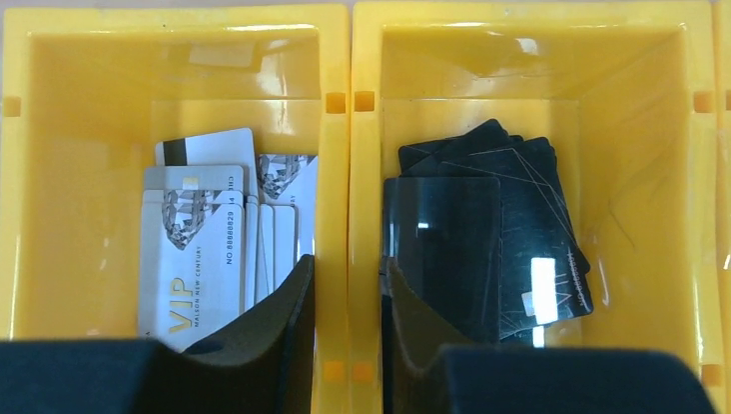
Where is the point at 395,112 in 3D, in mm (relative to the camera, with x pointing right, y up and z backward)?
(15, 46, -209)

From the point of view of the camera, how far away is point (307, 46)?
0.517 ft

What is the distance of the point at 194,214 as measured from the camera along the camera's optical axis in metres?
0.206

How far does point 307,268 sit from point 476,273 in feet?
0.272

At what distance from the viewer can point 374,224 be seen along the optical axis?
13.9cm

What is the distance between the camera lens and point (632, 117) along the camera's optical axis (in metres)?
0.166

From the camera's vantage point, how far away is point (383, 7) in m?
0.146

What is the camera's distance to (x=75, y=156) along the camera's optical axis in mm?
170

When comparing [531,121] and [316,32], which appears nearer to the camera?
[316,32]

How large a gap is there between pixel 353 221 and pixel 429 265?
0.057 meters

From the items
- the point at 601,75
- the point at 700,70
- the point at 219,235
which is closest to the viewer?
the point at 700,70

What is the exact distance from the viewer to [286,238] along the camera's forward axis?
0.204 metres

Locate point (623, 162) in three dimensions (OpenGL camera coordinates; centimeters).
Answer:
(10.5, 1.8, -17.3)

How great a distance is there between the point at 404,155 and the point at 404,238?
4.2cm

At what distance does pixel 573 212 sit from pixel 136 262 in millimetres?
212

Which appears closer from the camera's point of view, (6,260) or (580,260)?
(6,260)

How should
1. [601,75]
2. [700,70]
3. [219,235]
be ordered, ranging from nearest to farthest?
[700,70] < [601,75] < [219,235]

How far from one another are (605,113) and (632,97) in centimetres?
1.9

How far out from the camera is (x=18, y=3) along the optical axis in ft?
0.763

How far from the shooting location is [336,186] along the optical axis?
14.1 centimetres

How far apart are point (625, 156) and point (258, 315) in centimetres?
15.7

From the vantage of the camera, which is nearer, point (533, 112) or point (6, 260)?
point (6, 260)

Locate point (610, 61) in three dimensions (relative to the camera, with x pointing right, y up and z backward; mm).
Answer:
(95, 56, -164)
